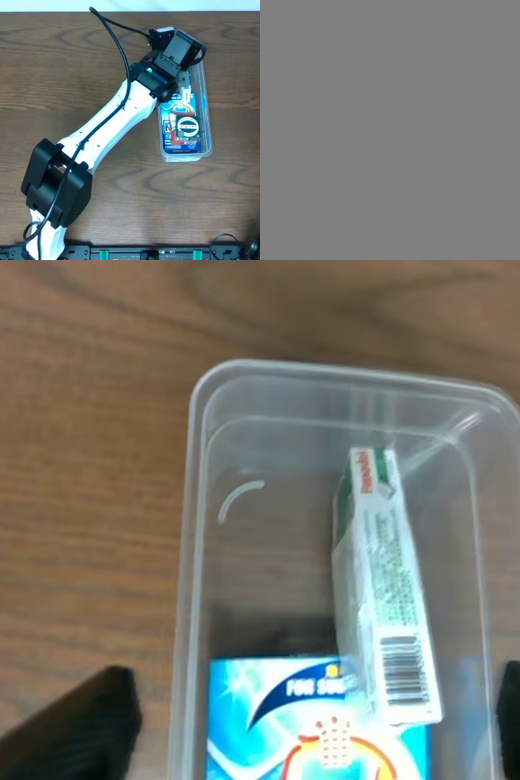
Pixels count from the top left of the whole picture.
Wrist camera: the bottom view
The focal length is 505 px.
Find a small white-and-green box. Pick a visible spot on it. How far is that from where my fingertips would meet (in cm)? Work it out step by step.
Where the fingertips would meet: pixel (301, 689), depth: about 9.5 cm
Small white-and-green box: pixel (382, 581), depth: about 20.4 cm
Ahead = object depth - fingertip depth = 20.4 - 9.5 = 10.9 cm
Right of the fingertips: about 3.2 cm
Down from the fingertips: about -0.6 cm
Distance = sqrt(ahead^2 + right^2 + down^2) = sqrt(10.9^2 + 3.2^2 + (-0.6)^2) = 11.4 cm
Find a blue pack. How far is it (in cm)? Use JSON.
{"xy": [271, 720], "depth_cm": 21.7}
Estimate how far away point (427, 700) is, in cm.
18.7
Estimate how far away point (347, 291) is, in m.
0.311
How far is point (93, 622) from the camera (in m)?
0.242
